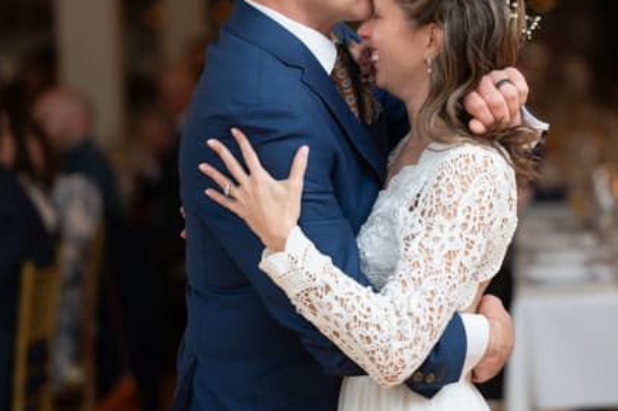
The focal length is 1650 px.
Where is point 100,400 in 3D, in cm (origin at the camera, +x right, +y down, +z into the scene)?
(-76, 71, 607)

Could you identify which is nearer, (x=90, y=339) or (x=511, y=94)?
(x=511, y=94)

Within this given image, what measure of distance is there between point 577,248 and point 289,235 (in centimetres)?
366

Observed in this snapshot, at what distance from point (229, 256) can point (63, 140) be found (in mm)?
5156

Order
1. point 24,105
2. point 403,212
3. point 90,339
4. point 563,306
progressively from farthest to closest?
1. point 24,105
2. point 90,339
3. point 563,306
4. point 403,212

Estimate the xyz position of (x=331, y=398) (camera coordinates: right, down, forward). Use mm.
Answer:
(33, 288, 2471)

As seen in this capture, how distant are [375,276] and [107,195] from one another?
4.92m

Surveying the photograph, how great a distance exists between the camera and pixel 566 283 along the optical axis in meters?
4.83

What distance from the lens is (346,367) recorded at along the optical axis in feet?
7.51

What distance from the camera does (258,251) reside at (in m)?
2.29

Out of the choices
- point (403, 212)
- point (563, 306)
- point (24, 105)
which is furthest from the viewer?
point (24, 105)

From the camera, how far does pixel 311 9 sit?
2416 millimetres

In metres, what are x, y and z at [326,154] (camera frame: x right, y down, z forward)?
(0.03, -0.07, 2.34)

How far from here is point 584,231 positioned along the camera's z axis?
655cm

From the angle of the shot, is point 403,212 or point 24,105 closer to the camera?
point 403,212

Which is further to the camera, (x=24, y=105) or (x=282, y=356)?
(x=24, y=105)

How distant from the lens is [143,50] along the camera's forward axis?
2155cm

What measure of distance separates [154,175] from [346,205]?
674cm

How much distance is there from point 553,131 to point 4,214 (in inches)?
270

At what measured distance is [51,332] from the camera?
16.3 ft

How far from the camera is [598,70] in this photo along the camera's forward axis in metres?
16.5

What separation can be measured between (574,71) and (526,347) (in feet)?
31.4

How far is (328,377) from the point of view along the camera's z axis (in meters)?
2.47
